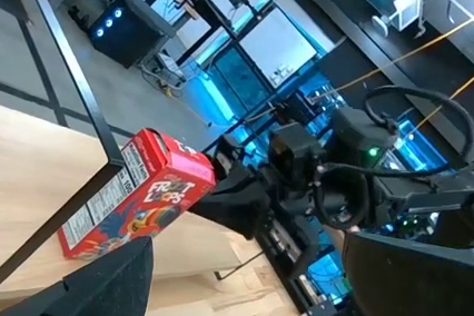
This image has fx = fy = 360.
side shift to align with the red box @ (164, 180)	0.05 m left
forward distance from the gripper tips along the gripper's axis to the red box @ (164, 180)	0.15 m
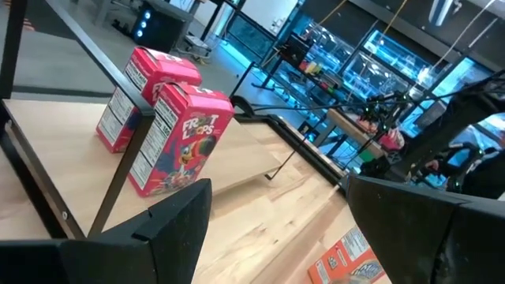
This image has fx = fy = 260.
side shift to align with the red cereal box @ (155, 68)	0.11 m left
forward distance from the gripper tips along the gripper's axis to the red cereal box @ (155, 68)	0.16 m
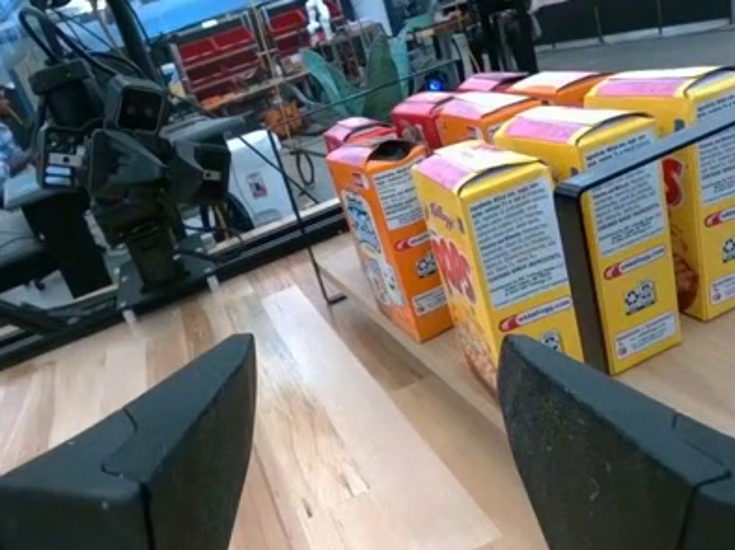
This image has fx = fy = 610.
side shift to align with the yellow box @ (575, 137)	0.10 m right
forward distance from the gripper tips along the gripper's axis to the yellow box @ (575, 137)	0.17 m
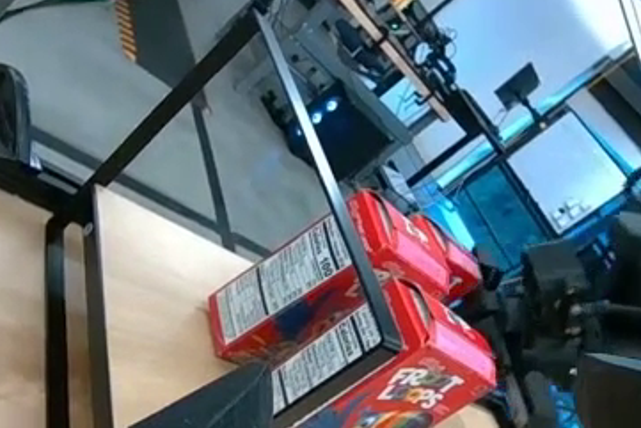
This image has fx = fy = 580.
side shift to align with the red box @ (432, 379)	0.02 m right
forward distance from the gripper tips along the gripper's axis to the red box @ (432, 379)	0.14 m
